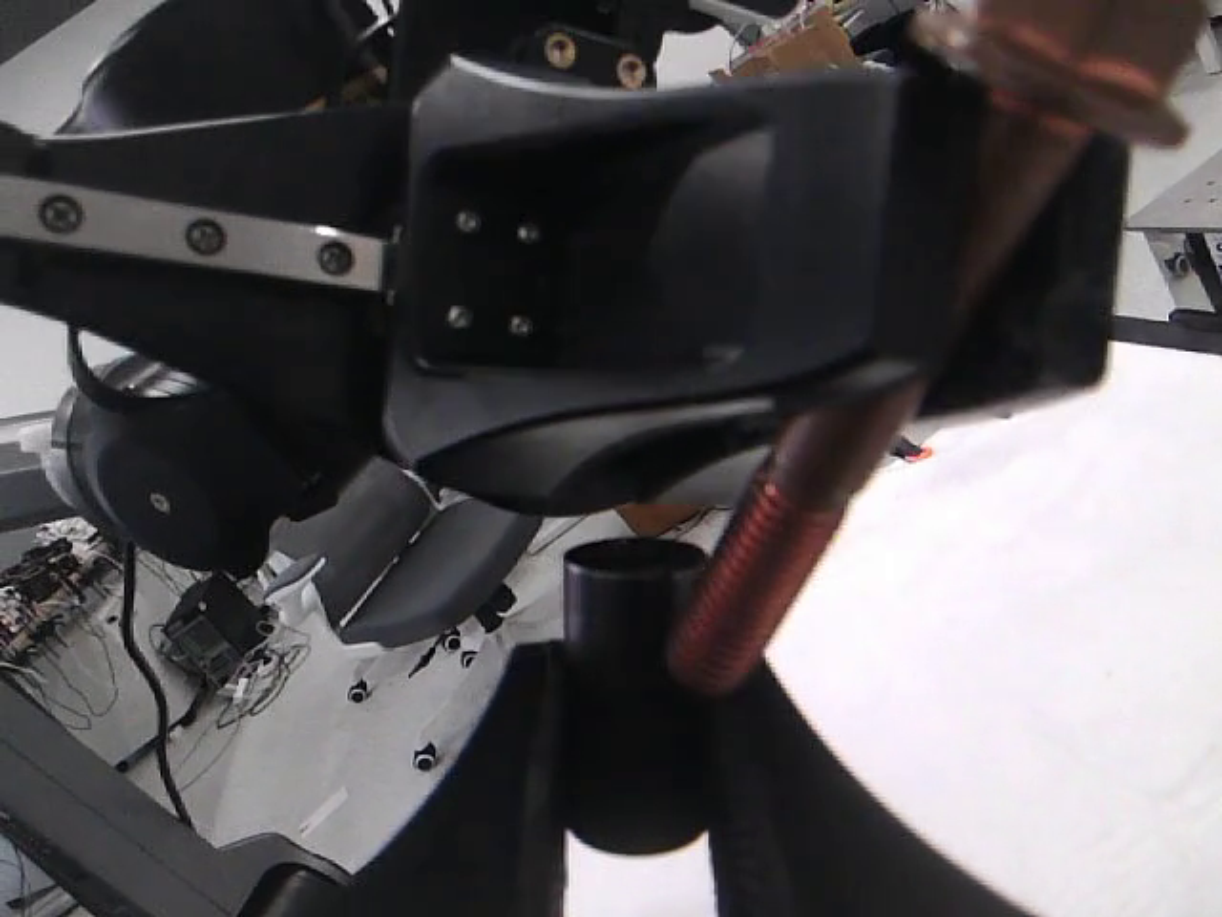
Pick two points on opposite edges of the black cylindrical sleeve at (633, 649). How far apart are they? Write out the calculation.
Physical size: about 3.4 cm
Endpoints: (633, 539), (635, 854)
Size in pixels = sqrt((635 - 633)^2 + (854 - 539)^2) = 315 px
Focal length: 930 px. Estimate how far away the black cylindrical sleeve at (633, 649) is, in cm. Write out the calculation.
Depth = focal length * physical size / size in pixels = 930 * 3.4 / 315 = 10.0 cm
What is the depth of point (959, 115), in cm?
7.7
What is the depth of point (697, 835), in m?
0.10
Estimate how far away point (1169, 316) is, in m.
0.79
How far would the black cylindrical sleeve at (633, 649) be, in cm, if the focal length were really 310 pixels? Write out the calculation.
Depth = focal length * physical size / size in pixels = 310 * 3.4 / 315 = 3.3 cm
